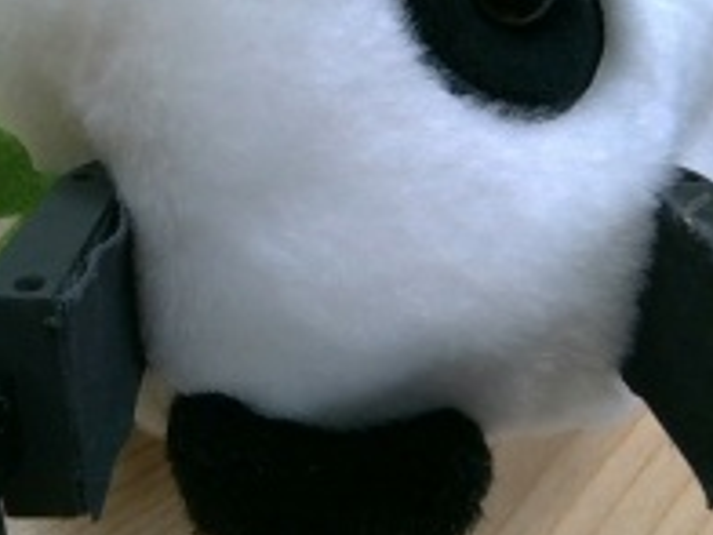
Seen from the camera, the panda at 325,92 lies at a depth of 8 cm.
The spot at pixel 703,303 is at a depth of 8 cm.
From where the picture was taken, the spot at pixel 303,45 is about 8 cm away.
